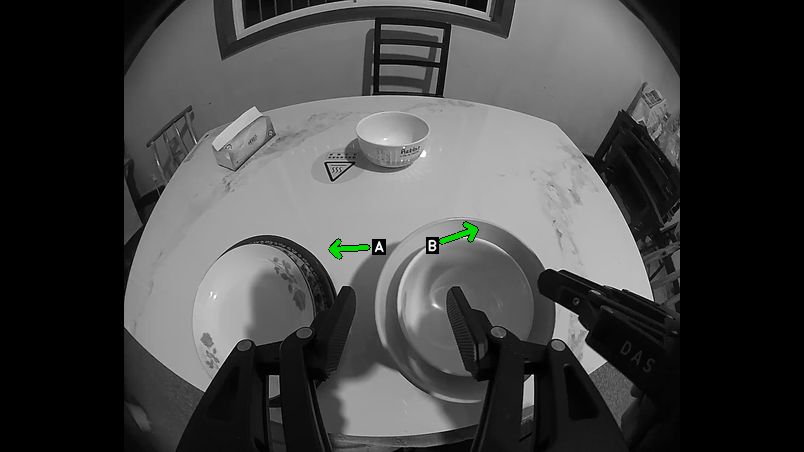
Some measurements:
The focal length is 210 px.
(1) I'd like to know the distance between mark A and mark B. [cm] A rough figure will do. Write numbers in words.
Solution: Seventeen centimetres
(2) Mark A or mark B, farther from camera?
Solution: Mark A
